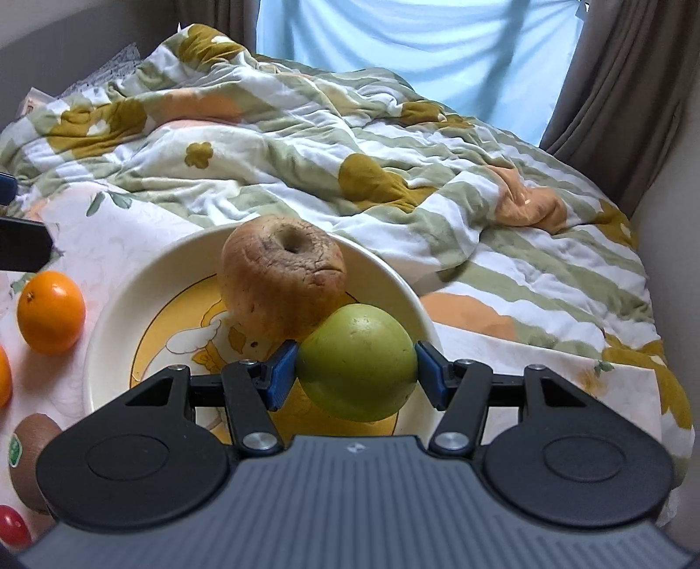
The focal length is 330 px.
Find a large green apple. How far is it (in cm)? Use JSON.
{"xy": [358, 362], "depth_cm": 11.6}
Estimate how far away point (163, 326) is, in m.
0.181
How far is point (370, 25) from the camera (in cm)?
104.5
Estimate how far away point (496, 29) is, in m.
0.885
